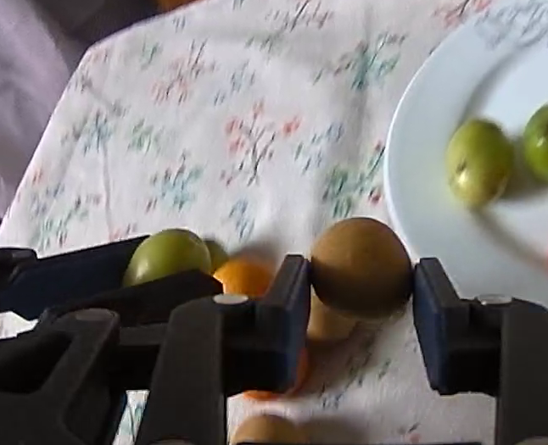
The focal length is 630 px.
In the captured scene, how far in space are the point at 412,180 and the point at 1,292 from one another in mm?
167

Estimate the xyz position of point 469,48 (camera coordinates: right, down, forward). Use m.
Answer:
(0.095, -0.084, 0.289)

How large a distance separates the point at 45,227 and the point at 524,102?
29.6cm

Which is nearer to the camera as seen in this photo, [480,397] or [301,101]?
[480,397]

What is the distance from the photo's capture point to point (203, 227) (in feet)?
1.070

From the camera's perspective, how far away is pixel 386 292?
0.459 feet

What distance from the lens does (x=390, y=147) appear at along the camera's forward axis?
0.274 m

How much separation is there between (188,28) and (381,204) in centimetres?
24.2

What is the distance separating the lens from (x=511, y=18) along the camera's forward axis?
28.7cm

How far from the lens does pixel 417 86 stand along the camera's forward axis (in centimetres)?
28.8

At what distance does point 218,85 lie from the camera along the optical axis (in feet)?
1.298

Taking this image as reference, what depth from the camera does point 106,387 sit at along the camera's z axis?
0.087 m

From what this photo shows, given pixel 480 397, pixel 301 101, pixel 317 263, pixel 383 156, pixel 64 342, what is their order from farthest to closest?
pixel 301 101 → pixel 383 156 → pixel 480 397 → pixel 317 263 → pixel 64 342

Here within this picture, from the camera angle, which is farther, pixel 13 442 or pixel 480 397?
pixel 480 397

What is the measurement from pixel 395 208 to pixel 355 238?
115 millimetres

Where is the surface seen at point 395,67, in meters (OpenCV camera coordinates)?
(0.065, -0.083, 0.326)

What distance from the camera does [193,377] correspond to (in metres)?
0.079

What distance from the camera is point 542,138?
8.64 inches

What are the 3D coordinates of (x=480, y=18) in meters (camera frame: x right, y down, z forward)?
(0.104, -0.102, 0.295)

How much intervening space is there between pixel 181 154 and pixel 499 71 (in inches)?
7.44

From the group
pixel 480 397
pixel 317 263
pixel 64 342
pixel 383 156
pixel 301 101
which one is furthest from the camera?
pixel 301 101

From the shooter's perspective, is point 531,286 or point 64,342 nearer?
point 64,342

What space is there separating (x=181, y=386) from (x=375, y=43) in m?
0.303
